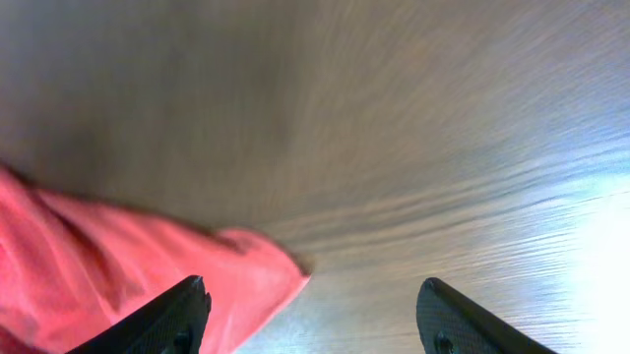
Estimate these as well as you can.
Prompt: From the jaws, how far left or right is the red cloth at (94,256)? Reply in plain English.
Response: Roughly 0.211 metres left for the red cloth.

Prompt: Would moving the gripper 0.074 metres in its pointing direction leave it still before the red cloth? (Y/N)
Response: Y.

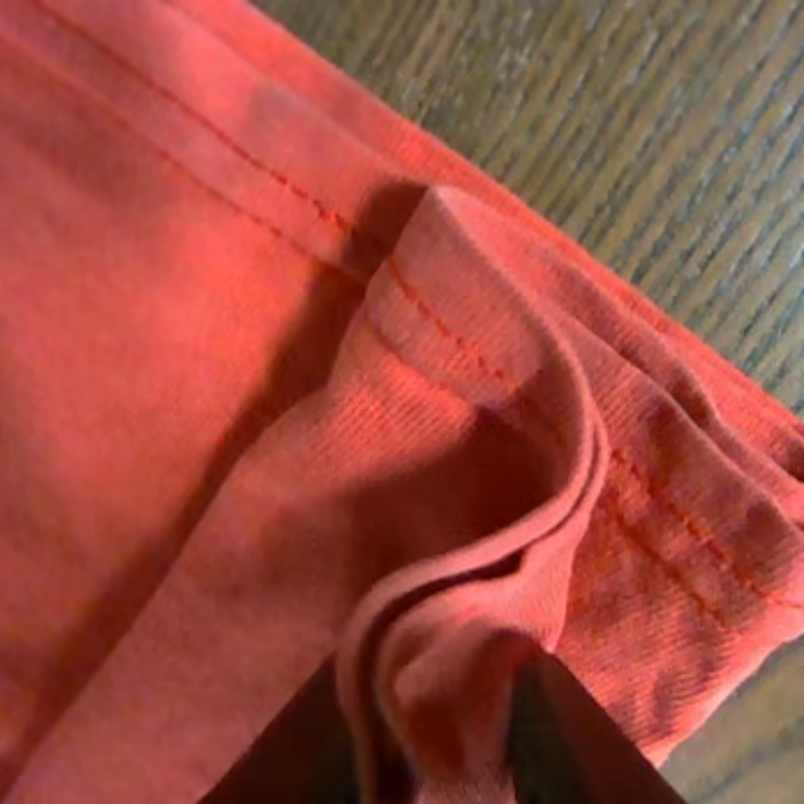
Prompt: From the jaws, how far left or right is the fabric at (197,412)? Reply in plain English.
Response: Roughly 0.033 metres left for the fabric.

Prompt: Would moving the gripper 0.04 metres in its pointing direction leave it still before the fabric? (Y/N)
Response: N.

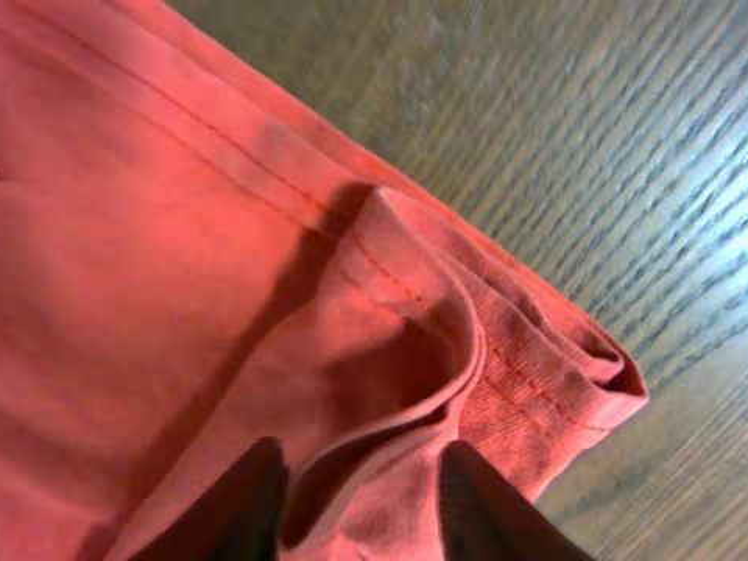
Prompt: From the jaws, how far left or right is the fabric at (172,285)? Reply in plain English.
Response: Roughly 0.042 metres left for the fabric at (172,285).

Prompt: Would moving the gripper 0.055 metres in its pointing direction leave it still before the fabric at (172,285)? (Y/N)
Response: N.

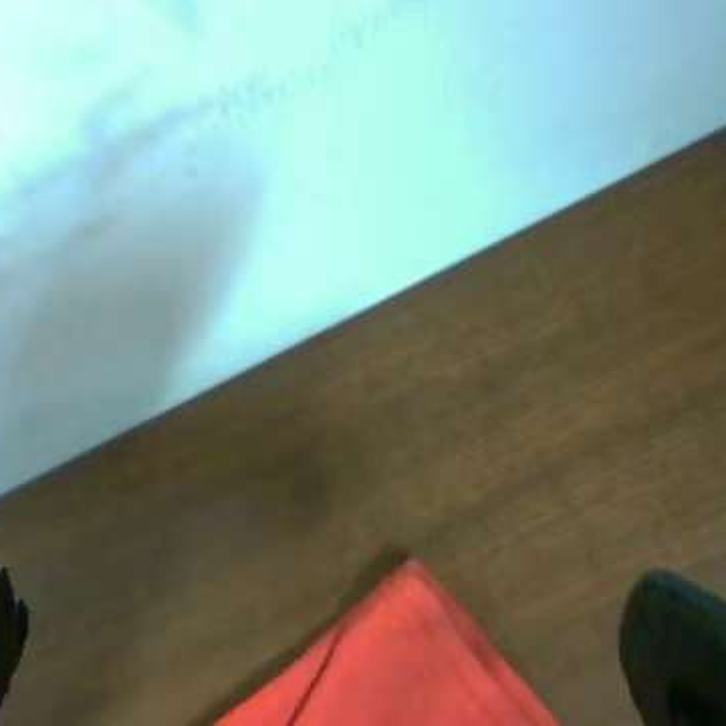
Prompt: From the jaws, how far left or right is the cloth at (404,666)? Reply in plain English.
Response: Roughly 0.028 metres right for the cloth at (404,666).

Prompt: Would moving the gripper 0.2 metres in its pointing direction leave it still before the cloth at (404,666)? (Y/N)
Response: N.

